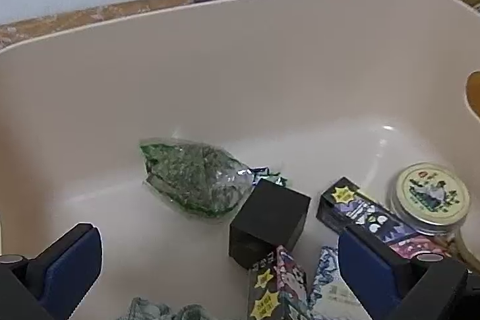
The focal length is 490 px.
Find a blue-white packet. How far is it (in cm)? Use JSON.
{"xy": [331, 296], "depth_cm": 23.3}
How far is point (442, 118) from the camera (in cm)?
31.3
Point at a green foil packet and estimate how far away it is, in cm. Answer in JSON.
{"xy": [195, 175], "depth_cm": 28.9}
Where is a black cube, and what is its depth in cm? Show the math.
Position in the image: (266, 223)
Opposite edges: (244, 268), (288, 189)
Size in pixels = √((288 - 244)² + (268 - 189)²) = 90 px
Physical size ≈ 5.1 cm
Distance from the camera = focal length · physical size / size in pixels = 490 · 5.1 / 90 = 27.8 cm
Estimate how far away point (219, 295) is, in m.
0.259
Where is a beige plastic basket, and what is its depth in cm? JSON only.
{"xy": [288, 26], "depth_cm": 29.0}
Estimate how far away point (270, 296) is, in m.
0.220
